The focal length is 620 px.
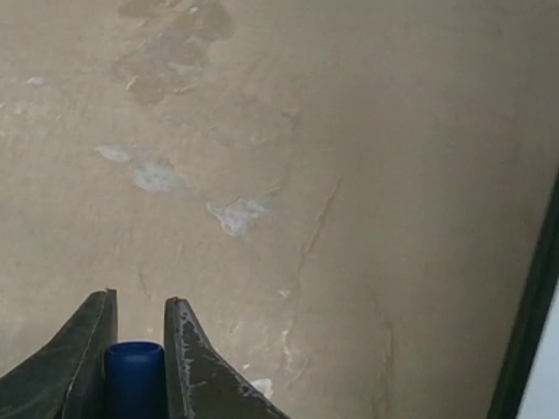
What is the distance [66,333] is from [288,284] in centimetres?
13.8

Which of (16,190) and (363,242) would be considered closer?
(16,190)

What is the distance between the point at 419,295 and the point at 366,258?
26 millimetres

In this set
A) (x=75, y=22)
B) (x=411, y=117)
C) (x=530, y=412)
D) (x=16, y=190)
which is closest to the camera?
(x=530, y=412)

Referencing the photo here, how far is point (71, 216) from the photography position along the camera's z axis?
8.75 inches

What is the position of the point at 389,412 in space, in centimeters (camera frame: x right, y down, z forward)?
(4.0, 7.6, 24.0)

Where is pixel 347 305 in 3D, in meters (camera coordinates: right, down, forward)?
(0.025, 0.037, 0.246)

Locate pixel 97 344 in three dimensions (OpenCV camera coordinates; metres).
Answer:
(-0.032, 0.024, 0.105)

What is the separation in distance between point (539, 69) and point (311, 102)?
0.361 feet

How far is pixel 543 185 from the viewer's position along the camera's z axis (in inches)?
11.22

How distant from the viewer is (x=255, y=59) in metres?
0.261

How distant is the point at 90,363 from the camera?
97 millimetres

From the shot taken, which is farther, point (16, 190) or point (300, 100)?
point (300, 100)

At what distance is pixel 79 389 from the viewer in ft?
0.281

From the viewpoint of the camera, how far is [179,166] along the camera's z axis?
0.239 m

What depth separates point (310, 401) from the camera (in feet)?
0.763

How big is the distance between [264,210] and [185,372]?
153 mm

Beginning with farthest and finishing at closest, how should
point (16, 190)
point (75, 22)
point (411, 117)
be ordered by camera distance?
point (411, 117), point (75, 22), point (16, 190)

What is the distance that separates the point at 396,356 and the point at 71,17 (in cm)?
18.5

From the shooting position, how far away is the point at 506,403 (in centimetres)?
17.3

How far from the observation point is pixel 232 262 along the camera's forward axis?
0.776ft

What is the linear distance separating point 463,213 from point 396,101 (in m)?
0.054
